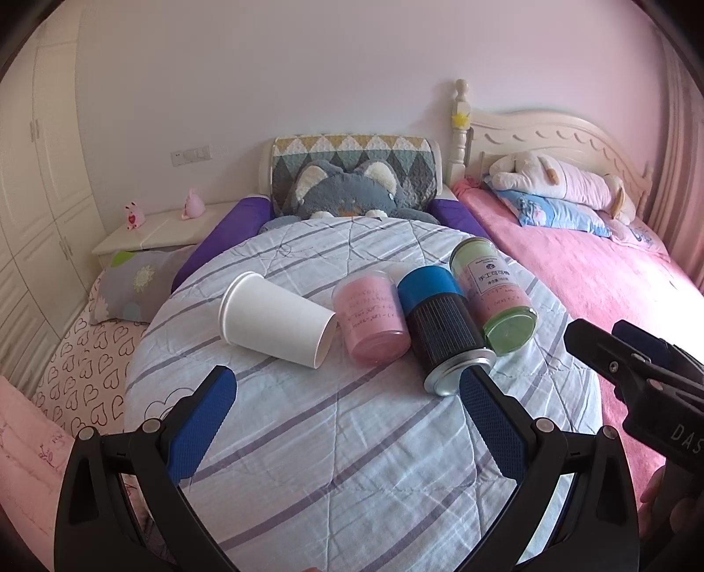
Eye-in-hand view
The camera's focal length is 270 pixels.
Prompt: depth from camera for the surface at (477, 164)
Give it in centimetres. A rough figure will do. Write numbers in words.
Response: one hundred eight centimetres

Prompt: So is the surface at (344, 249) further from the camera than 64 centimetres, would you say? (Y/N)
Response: N

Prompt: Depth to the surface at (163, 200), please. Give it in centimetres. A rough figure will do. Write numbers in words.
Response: one hundred twenty-five centimetres

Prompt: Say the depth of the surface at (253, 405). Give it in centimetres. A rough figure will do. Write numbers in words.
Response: twenty-one centimetres

